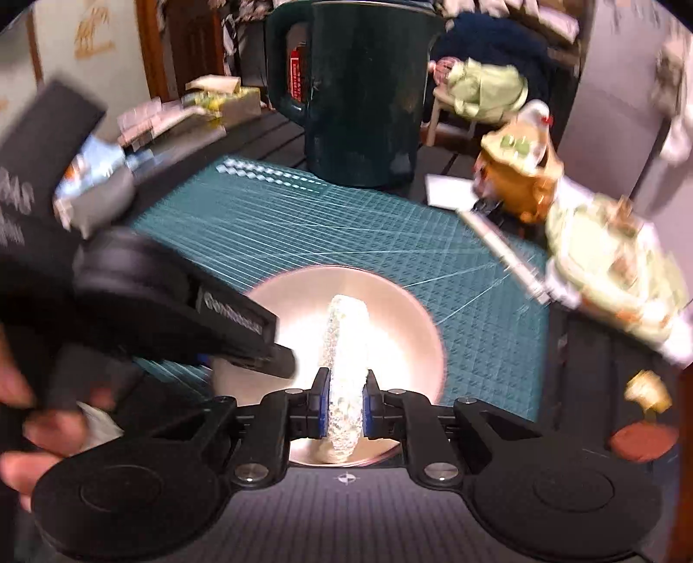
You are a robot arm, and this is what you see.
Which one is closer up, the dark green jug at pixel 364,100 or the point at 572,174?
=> dark green jug at pixel 364,100
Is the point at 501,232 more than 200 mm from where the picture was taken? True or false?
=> True
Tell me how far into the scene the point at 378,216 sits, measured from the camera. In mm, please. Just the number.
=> 335
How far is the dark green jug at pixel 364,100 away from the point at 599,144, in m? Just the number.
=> 1.590
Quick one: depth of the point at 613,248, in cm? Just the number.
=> 28.2
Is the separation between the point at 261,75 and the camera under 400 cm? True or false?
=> True
